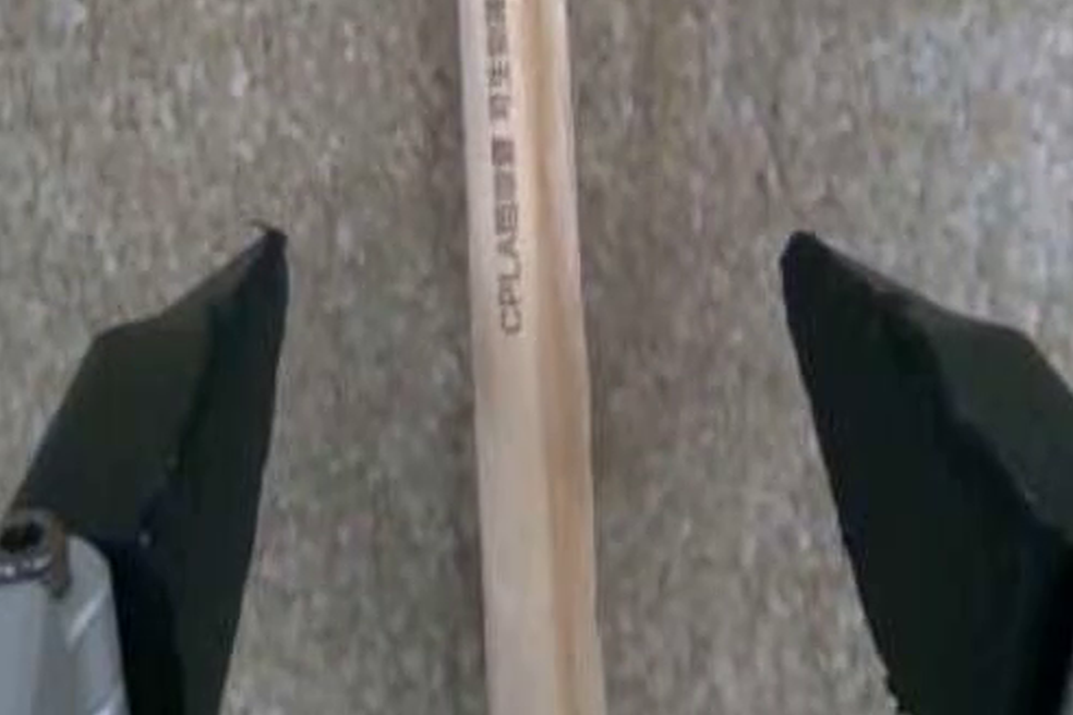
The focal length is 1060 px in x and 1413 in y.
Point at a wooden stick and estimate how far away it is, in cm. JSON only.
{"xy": [515, 86], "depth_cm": 13.5}
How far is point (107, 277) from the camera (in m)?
0.15
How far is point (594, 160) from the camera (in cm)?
15.2
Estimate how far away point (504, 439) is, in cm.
13.5
